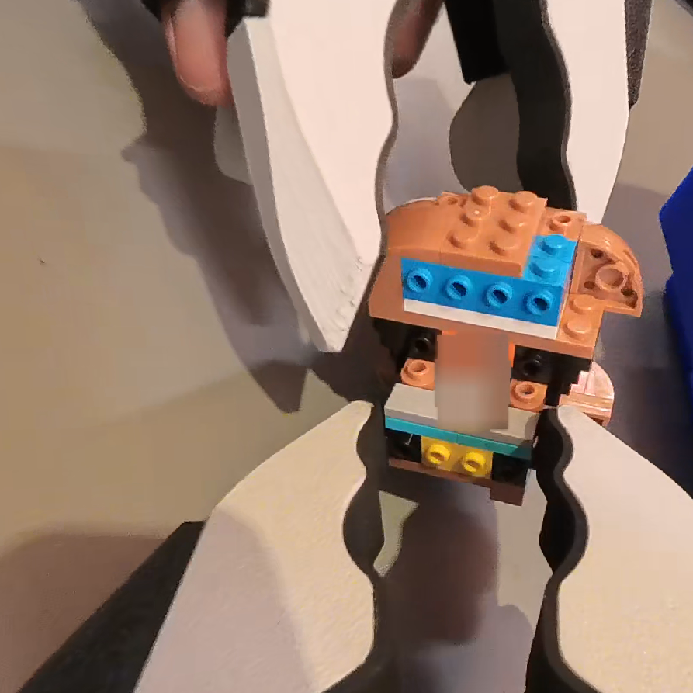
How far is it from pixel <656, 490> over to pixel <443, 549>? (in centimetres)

8.1 centimetres.

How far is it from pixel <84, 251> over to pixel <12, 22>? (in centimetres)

8.2 centimetres.

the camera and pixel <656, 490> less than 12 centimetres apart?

Yes.

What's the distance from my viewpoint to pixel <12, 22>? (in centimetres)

22.9 centimetres.

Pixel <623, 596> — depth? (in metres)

0.072 metres.

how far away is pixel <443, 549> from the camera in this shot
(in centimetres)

16.1 centimetres.

